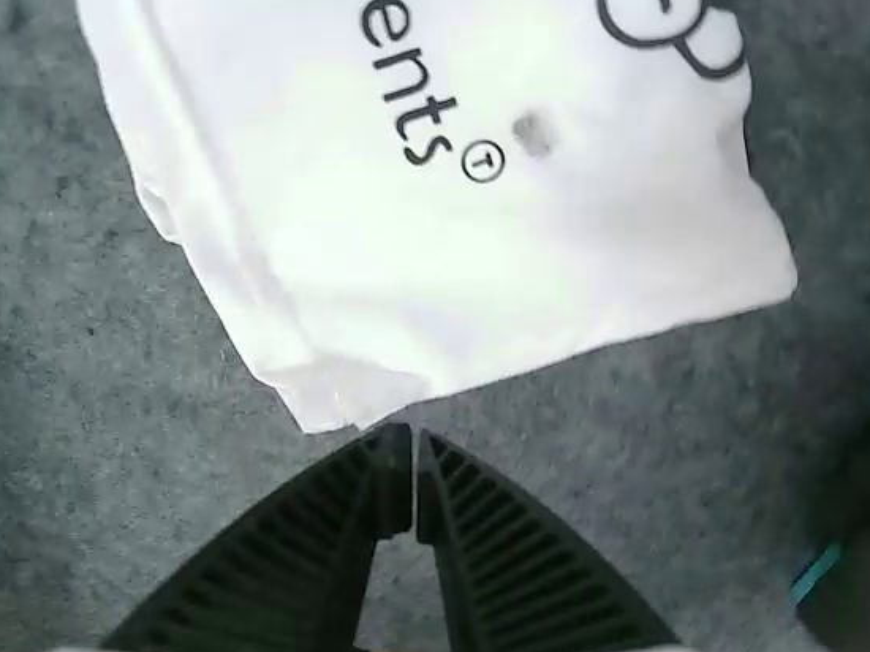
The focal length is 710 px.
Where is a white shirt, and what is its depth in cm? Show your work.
Position in the image: (416, 203)
Endpoints: (152, 222), (742, 42)
Span in pixels = √((742 − 152)² + (222 − 42)²) = 617 px
Actual span ≈ 18.4 cm
Depth = focal length × actual span / span in pixels = 710 × 18.4 / 617 = 21.2 cm
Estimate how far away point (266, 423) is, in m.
0.249
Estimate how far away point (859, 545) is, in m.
0.219
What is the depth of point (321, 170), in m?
0.213
